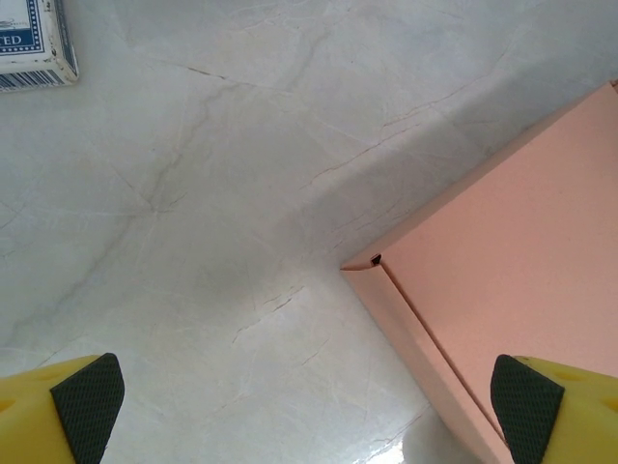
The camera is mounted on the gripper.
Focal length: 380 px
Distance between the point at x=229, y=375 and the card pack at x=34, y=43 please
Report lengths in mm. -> 155 millimeters
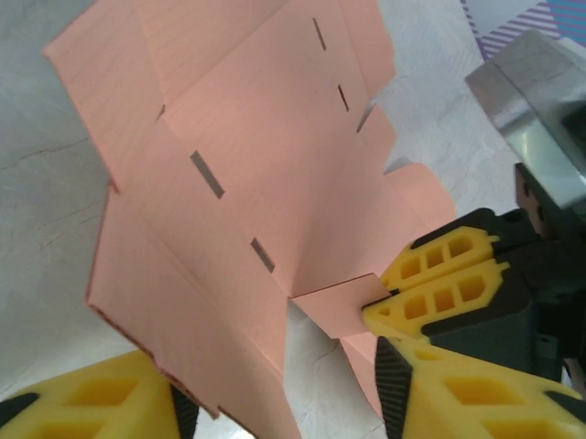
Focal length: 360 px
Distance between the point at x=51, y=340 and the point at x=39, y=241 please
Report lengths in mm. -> 37 millimeters
